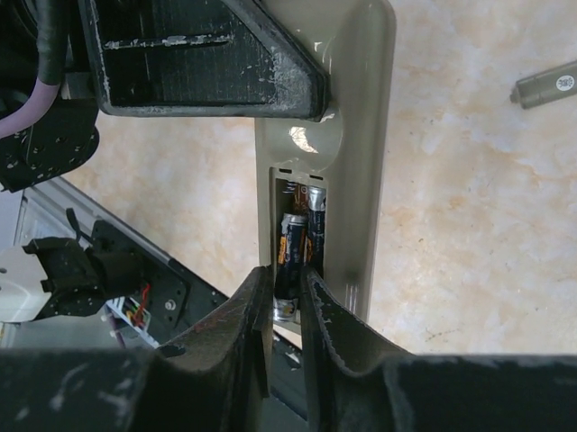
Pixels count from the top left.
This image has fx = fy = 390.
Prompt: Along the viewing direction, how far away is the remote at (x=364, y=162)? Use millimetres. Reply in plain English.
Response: 126 mm or so.

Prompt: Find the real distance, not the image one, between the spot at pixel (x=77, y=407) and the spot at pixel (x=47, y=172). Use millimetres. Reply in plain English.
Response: It's about 265 mm.

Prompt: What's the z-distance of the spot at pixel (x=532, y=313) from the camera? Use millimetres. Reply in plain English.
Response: 307 mm, roughly.

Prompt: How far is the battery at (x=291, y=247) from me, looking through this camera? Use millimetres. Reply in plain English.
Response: The camera is 142 mm from the battery at (x=291, y=247).

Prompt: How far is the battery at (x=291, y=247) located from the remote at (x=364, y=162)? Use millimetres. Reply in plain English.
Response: About 40 mm apart.

